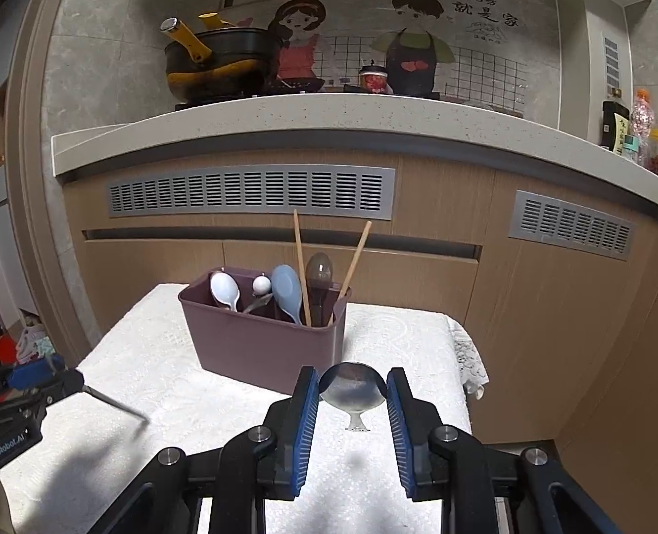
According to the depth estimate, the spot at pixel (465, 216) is 432 mm from the camera.
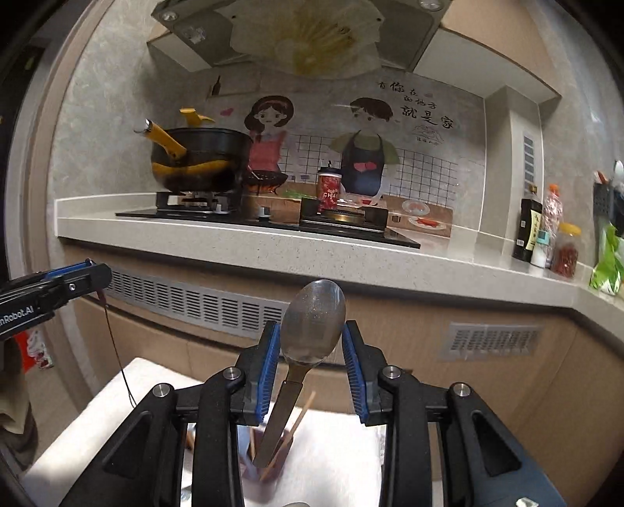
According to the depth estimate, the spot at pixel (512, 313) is 336 mm from the camera.
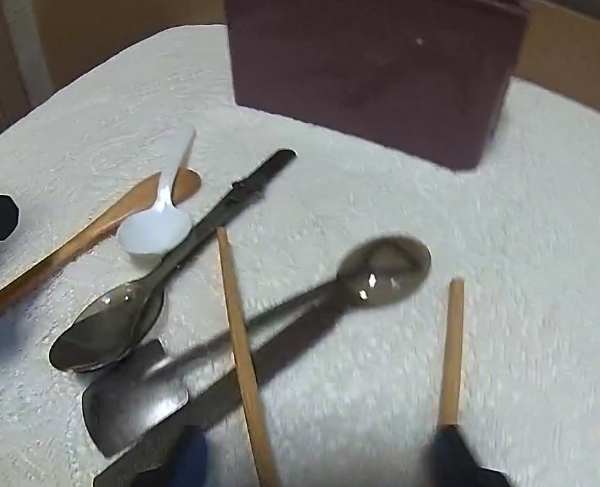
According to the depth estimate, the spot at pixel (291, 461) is 121 mm from the camera.
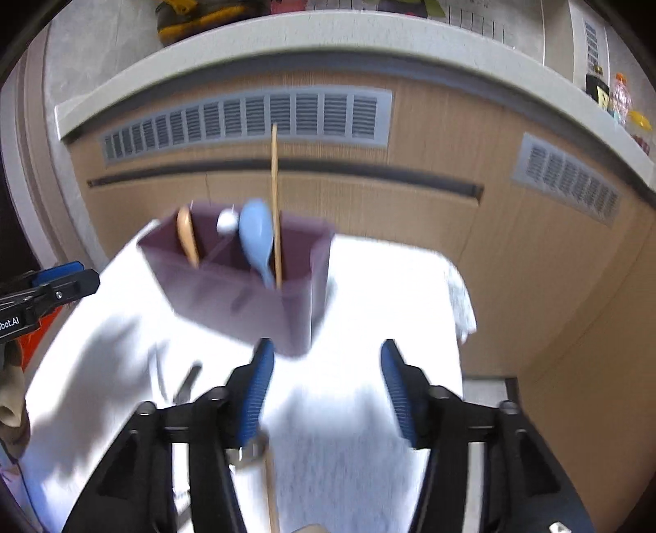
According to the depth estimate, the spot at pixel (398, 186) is 333 mm from the camera.
